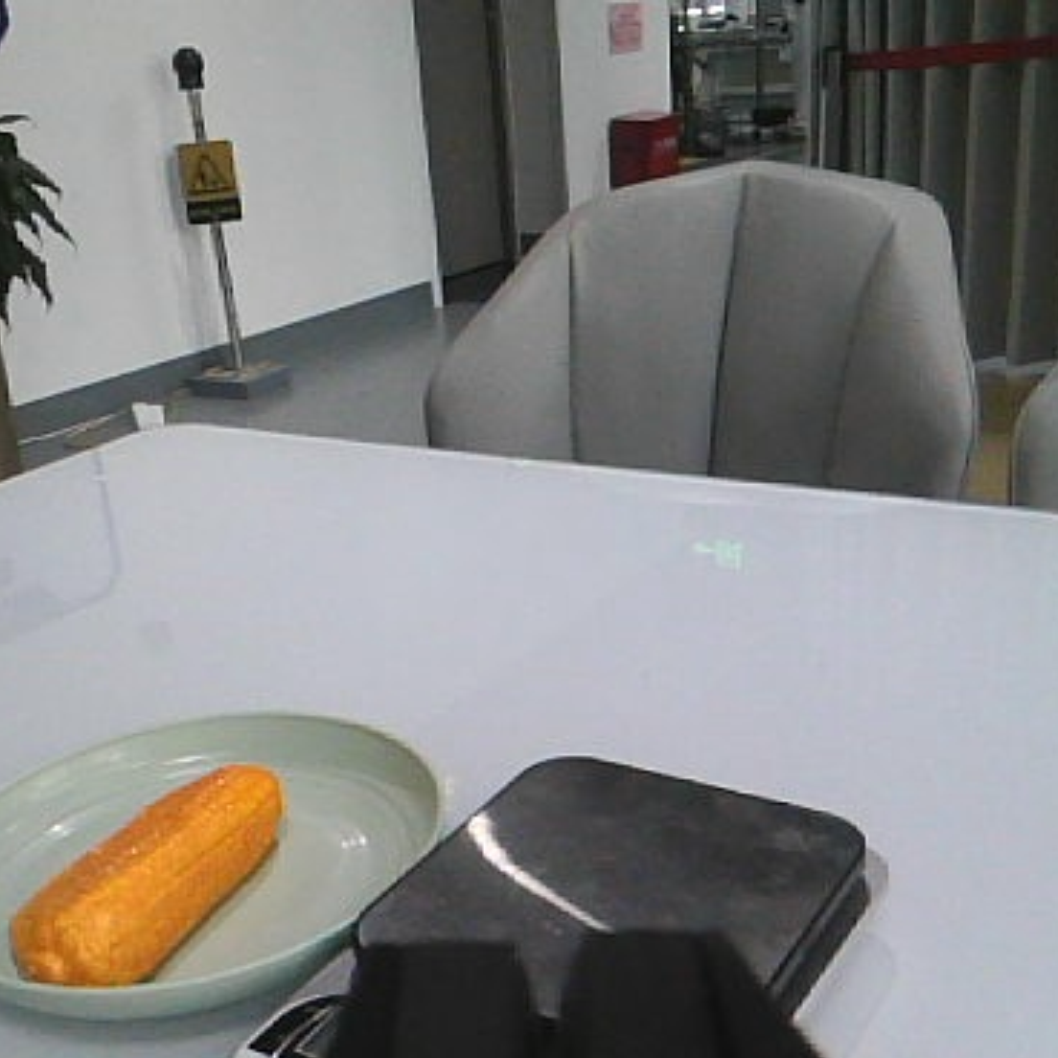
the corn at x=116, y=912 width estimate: 4.4 centimeters.
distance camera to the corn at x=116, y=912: 47.8 centimeters.
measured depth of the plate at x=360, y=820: 57.7 centimeters.
